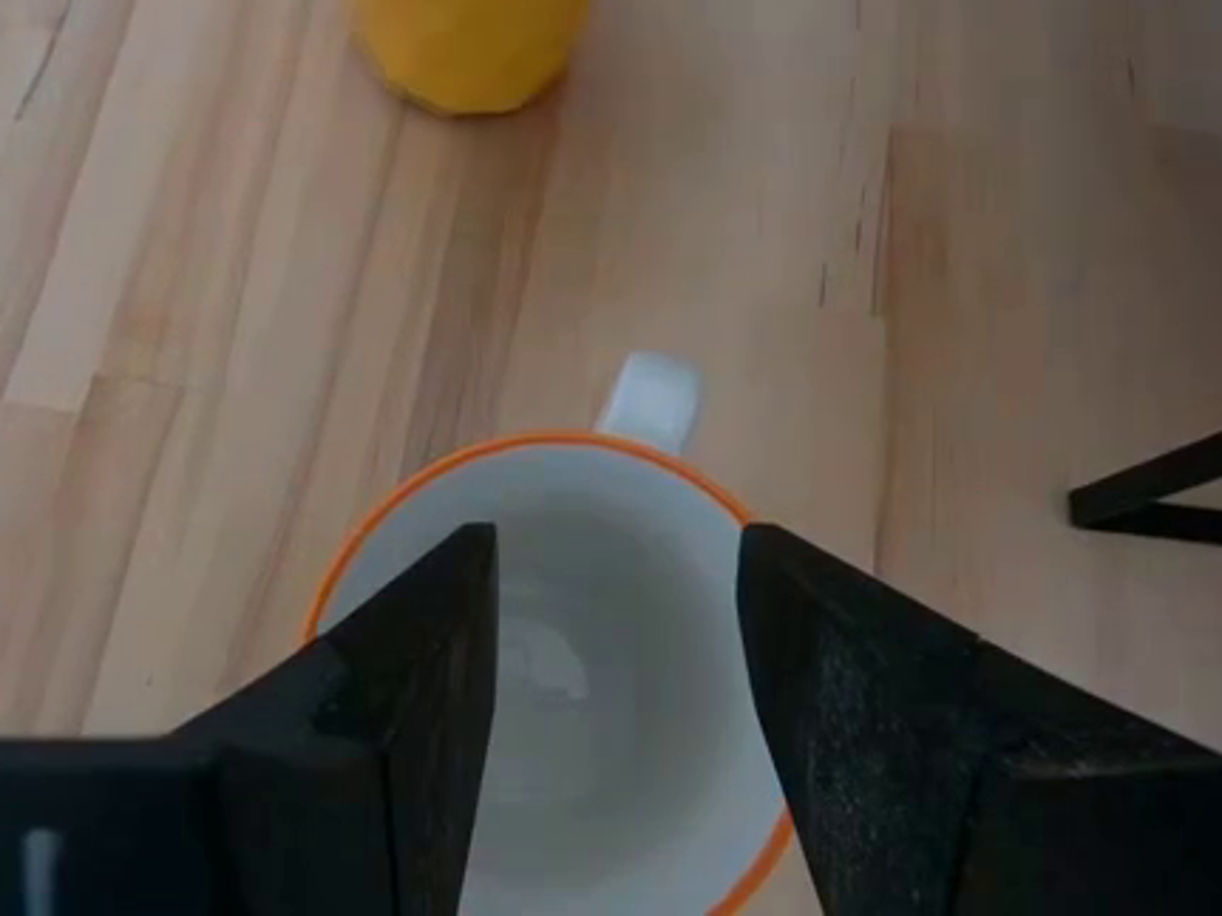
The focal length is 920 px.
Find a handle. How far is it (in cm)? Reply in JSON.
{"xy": [653, 401], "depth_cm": 17.7}
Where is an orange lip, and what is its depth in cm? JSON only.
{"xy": [585, 438], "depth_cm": 16.0}
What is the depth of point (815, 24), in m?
0.32
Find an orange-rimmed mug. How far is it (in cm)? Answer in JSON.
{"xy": [630, 818], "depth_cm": 15.8}
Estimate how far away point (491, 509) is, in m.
0.16
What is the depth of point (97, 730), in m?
0.24
